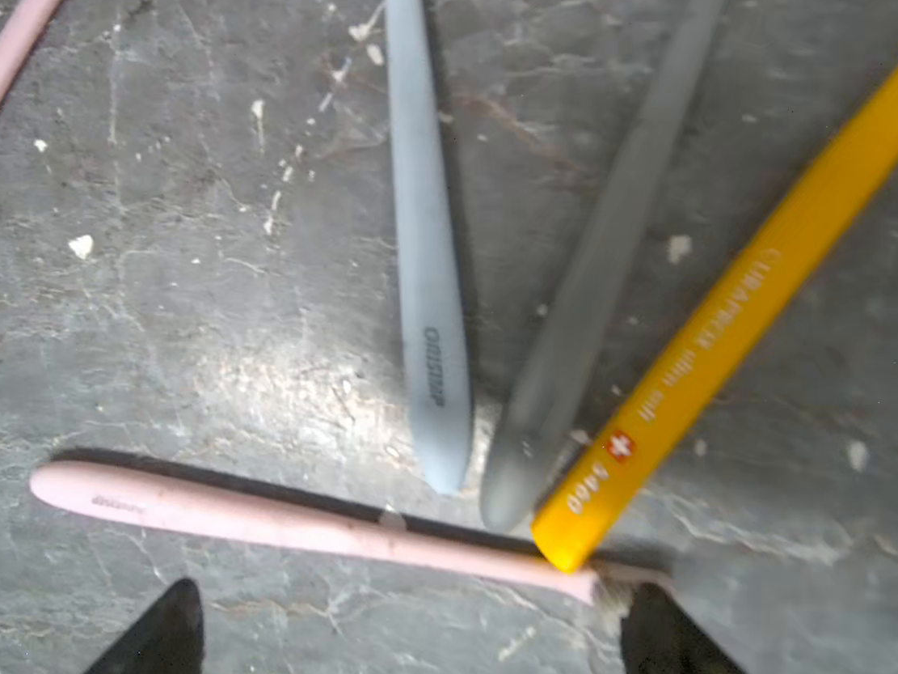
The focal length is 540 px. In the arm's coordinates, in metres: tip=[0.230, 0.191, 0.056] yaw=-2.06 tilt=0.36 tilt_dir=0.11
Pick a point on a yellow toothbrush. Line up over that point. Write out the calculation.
Yellow toothbrush: pixel (750, 295)
Going straight down, the gripper lands at: (461, 479)
Gap right in the image: about 0.060 m
Gap up in the image: about 0.048 m
Image right, in the arm's axes = (cos(yaw), sin(yaw)) = (cos(-2.06), sin(-2.06)) = (-0.470, -0.883)
Image up, in the arm's axes = (-sin(yaw), cos(yaw)) = (0.883, -0.470)
Move = gap right * image right + gap up * image up = 0.060 * (-0.470, -0.883) + 0.048 * (0.883, -0.470) = (0.014, -0.076) m
New position = tip + move = (0.230, 0.191) + (0.014, -0.076) = (0.244, 0.115) m
Distance to move = sqrt(0.014^2 + (-0.076)^2) = 0.077 m
Lined up to begin with (within 0.02 m)? 0.077 >= 0.02, so no
